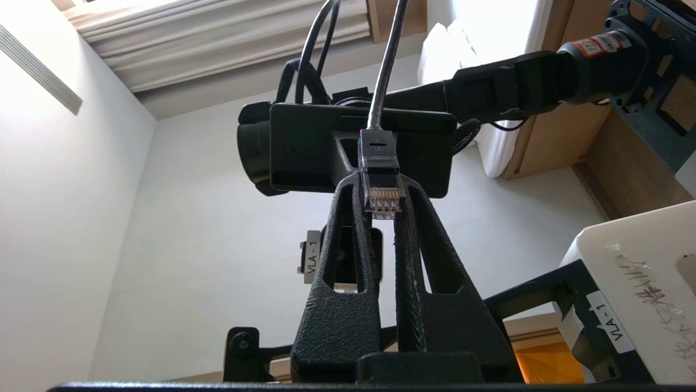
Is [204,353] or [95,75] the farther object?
[95,75]

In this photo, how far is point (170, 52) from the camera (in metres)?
2.202

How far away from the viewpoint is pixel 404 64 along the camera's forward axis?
236.2cm

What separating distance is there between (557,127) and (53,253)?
7.450 ft

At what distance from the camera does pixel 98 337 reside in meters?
1.663

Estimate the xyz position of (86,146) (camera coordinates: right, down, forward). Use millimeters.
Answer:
(-1409, -269, 1891)

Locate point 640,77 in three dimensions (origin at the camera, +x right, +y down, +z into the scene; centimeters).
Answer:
(36.9, -15.0, 43.7)

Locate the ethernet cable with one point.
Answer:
(382, 188)

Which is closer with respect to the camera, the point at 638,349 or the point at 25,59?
the point at 638,349

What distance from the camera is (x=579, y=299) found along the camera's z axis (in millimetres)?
251

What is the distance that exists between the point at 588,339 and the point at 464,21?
1.666 meters

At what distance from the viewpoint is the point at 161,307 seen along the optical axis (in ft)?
5.471

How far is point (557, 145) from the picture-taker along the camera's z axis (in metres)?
1.556

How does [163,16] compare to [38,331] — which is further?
[163,16]

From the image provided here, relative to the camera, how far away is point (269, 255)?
5.583ft

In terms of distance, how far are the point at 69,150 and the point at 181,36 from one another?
2.992 feet

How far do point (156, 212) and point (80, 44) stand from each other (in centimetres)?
106.3

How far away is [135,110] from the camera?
234.1 cm
